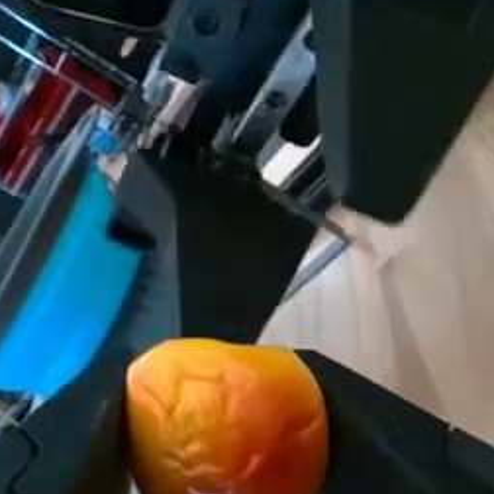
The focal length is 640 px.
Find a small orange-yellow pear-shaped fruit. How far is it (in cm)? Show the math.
Position in the image: (224, 400)
Edges: (137, 487), (325, 425)
Size in pixels = sqrt((325 - 137)^2 + (487 - 425)^2) = 198 px
Real size: about 2.8 cm
Distance = focal length * real size / size in pixels = 640 * 2.8 / 198 = 9.1 cm
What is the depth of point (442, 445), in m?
0.07
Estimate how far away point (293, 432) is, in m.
0.09
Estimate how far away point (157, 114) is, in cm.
19.0
